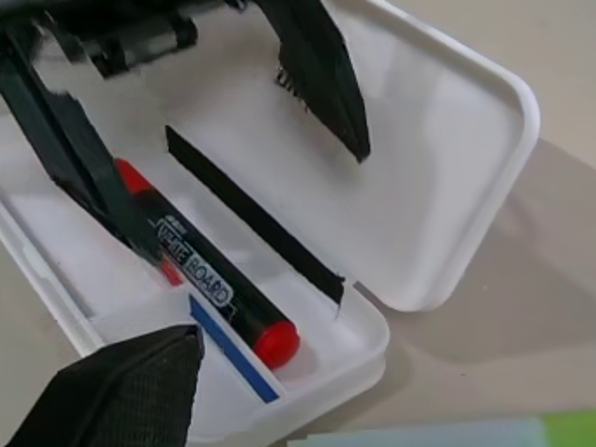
Prompt: Depth-wise, which is further back, the point at [198, 206] or the point at [18, 244]?
Response: the point at [198, 206]

Prompt: In this photo, does the red marker at pixel [209, 284] lie less than 100 millimetres from the point the shot was taken from? (yes/no)
Response: no

Prompt: Tell me the distance from the viewpoint to the point at [348, 244].
Response: 252 millimetres

Prompt: Distance from camera: which is greater, the point at [280, 171] or the point at [569, 166]?
Response: the point at [569, 166]

Prompt: What's the z-distance of the point at [358, 30] from the camera?
Response: 251 millimetres

Prompt: How far is the point at [150, 404] from me, looking through this camera?
Response: 83 millimetres

